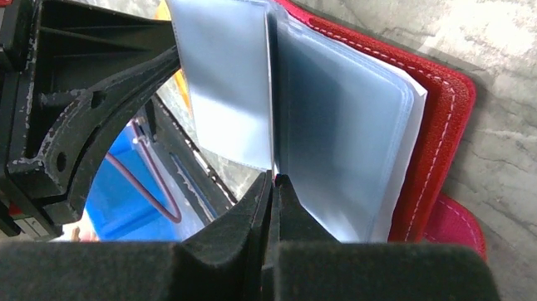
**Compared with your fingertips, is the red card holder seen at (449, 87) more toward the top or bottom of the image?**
top

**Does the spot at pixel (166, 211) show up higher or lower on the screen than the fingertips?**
lower

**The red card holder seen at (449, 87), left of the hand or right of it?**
right

